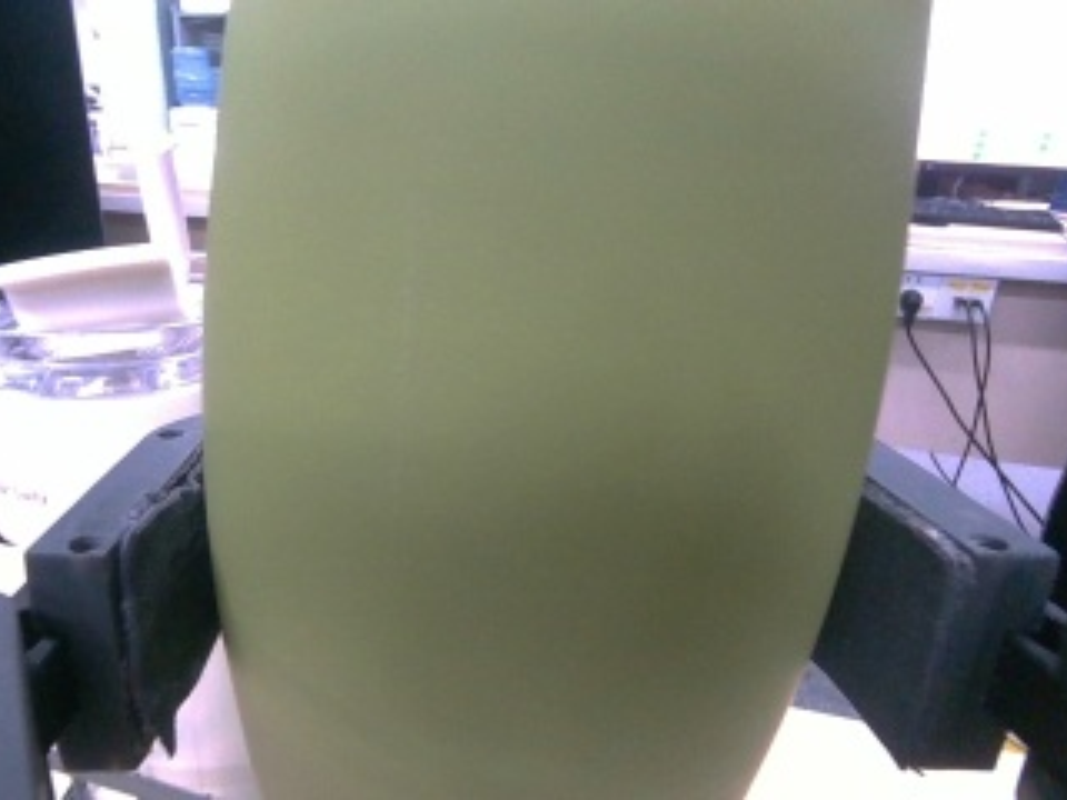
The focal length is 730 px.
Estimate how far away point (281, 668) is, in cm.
7.2
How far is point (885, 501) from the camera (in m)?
0.08
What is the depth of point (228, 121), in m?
0.06
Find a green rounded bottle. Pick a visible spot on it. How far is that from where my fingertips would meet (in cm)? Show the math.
Where the fingertips would meet: pixel (489, 442), depth ~ 11.2 cm
Green rounded bottle: pixel (561, 401), depth ~ 5.4 cm
Forward = object depth - fingertip depth = 5.4 - 11.2 = -5.8 cm
Right of the fingertips ~ 0.1 cm
Down from the fingertips ~ -0.6 cm
Straight-line distance = sqrt(forward**2 + right**2 + down**2) = sqrt((-5.8)**2 + 0.1**2 + (-0.6)**2) = 5.8 cm
